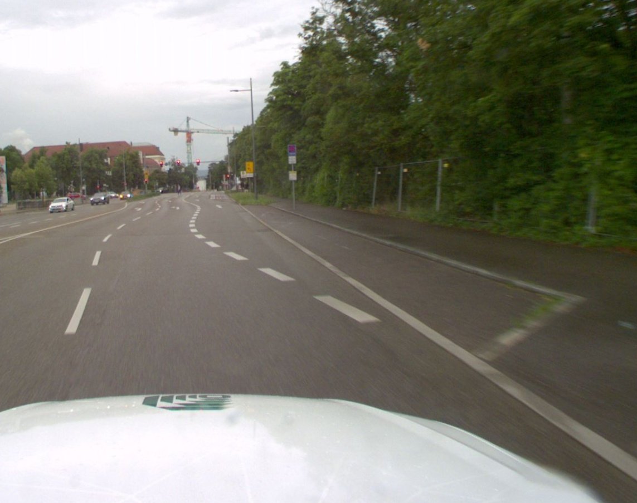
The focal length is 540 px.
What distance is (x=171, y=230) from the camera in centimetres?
1995

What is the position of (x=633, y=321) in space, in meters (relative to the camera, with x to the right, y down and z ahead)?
(2.86, 0.61, 6.25)

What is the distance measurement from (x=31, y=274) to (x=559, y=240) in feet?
34.4

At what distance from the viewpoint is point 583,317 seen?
6396 mm

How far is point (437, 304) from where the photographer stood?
7354mm

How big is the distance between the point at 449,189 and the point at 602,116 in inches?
288

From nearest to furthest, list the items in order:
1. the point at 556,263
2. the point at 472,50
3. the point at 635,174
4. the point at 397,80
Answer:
1. the point at 556,263
2. the point at 472,50
3. the point at 635,174
4. the point at 397,80

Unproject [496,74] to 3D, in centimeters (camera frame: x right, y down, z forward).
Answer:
(421, -439, 1461)

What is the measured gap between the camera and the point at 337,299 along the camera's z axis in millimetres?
7800

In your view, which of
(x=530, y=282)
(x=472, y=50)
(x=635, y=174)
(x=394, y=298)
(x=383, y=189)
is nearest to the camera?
(x=394, y=298)

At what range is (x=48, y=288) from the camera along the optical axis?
806cm

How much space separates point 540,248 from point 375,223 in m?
8.19

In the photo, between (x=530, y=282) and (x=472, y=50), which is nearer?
(x=530, y=282)

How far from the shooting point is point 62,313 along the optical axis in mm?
6429

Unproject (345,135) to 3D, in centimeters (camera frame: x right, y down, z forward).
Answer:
(103, -516, 2492)

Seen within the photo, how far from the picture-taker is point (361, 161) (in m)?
28.4

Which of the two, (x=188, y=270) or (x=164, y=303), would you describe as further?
(x=188, y=270)

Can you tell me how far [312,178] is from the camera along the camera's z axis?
139ft

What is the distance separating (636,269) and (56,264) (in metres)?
10.2

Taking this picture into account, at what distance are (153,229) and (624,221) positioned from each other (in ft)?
49.6

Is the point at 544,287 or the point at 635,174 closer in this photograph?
the point at 544,287

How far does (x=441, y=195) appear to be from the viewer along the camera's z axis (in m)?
18.8

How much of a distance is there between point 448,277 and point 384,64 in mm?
14260
